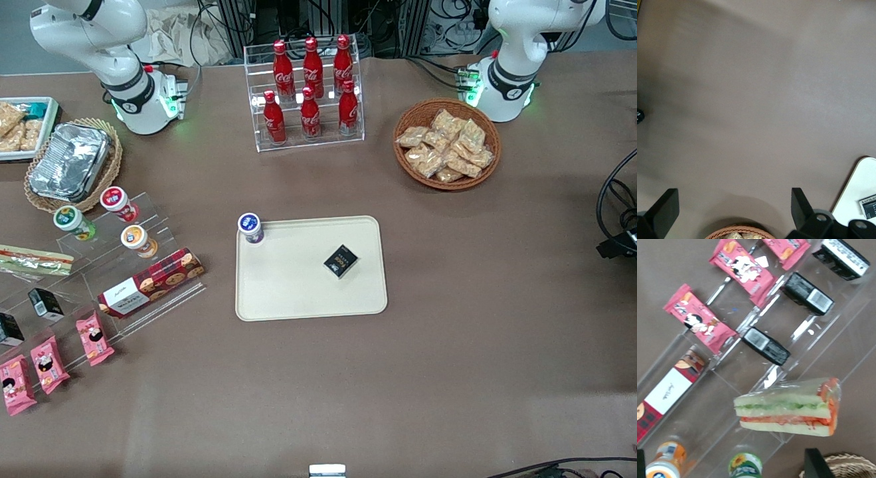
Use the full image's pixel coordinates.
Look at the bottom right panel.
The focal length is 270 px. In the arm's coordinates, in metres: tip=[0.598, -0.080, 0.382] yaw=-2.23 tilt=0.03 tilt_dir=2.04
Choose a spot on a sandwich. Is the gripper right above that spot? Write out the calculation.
Sandwich: pixel (790, 409)
Spot straight below the gripper: (743, 354)
Error right in the picture ≈ 0.060 m
Error up in the picture ≈ -0.035 m
Picture right, in the arm's axes = (cos(yaw), sin(yaw)) = (cos(-2.23), sin(-2.23)) = (-0.612, -0.790)
Picture up, in the arm's axes = (-sin(yaw), cos(yaw)) = (0.790, -0.612)
Move = error right × picture right + error up × picture up = 0.060 × (-0.612, -0.790) + (-0.035) × (0.790, -0.612) = (-0.064, -0.026) m
Goal = tip + move = (0.598, -0.080) + (-0.064, -0.026) = (0.534, -0.106) m
Distance to move = √((-0.064)² + (-0.026)²) = 0.069 m
Lined up (within 0.02 m)? 0.069 ≥ 0.02, so no
